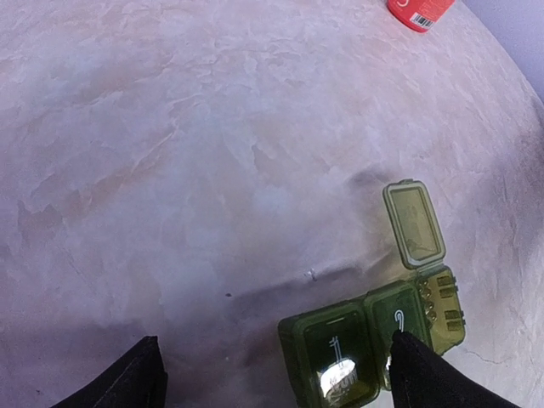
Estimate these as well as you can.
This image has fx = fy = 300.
Query: In the direction the gripper is pointing, how far off is the small bottle? Use a full sentence.
Result: The approach-axis offset between the TCP and the small bottle is 21.4 centimeters.
Query: Gripper needs to go left or right to reach the small bottle? Use a full sentence.
Result: To line up with the small bottle, the gripper must shift right.
Query: In the gripper's frame of reference, is the small bottle up or down from the jaws' axis, and how much? Use a full sentence.
Result: According to the wrist camera, the small bottle sits relative to the claw's center line at 15.1 centimeters up.
